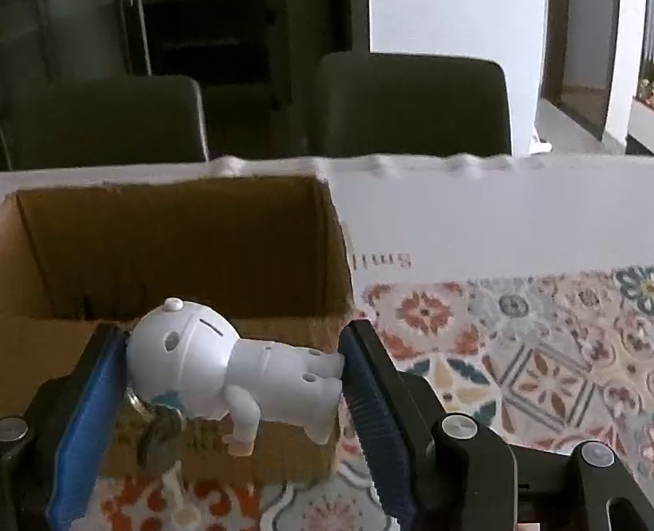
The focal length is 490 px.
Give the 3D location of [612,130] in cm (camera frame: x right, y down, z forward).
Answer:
(182.8, -75.6, 263.0)

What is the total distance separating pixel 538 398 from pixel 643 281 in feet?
0.773

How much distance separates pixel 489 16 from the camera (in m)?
1.364

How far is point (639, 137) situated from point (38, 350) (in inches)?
114.94

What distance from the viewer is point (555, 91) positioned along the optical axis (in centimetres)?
346.2

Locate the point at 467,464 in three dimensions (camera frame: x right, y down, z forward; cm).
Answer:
(2.3, 3.2, 7.2)

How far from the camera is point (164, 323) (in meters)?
0.103

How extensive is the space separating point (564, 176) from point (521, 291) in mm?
311

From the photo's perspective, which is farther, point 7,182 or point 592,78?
point 592,78

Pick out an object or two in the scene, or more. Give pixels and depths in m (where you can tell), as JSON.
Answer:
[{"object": "box", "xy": [177, 248], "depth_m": 0.347}, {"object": "key ring", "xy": [157, 436]}, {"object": "patterned table runner", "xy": [624, 376], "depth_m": 0.373}]

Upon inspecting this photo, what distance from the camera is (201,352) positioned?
4.00 inches

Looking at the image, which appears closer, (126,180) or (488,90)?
(126,180)

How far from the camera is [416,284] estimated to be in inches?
19.00

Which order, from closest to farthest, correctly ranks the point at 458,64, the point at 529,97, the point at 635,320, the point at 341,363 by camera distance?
1. the point at 341,363
2. the point at 635,320
3. the point at 458,64
4. the point at 529,97

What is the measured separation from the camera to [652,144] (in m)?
2.178

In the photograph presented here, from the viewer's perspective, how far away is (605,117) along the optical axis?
2685 mm

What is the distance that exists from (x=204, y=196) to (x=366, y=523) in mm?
244

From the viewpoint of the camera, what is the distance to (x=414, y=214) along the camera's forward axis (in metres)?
0.589
